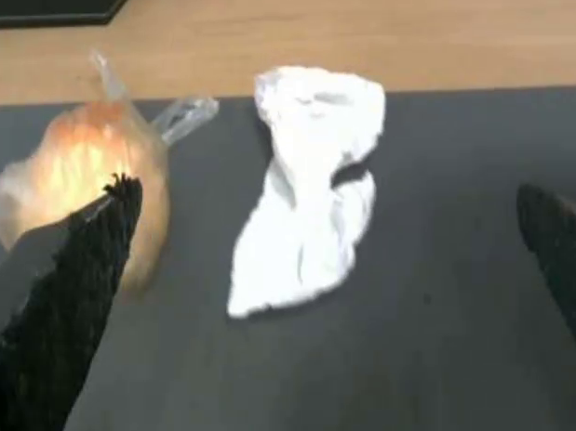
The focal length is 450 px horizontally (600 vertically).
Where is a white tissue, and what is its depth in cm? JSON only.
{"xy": [294, 251], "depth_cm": 23.4}
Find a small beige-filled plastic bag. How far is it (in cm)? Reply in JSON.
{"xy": [102, 139], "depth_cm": 22.1}
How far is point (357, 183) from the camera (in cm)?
25.7
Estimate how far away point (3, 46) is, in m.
0.450
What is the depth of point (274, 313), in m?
0.221
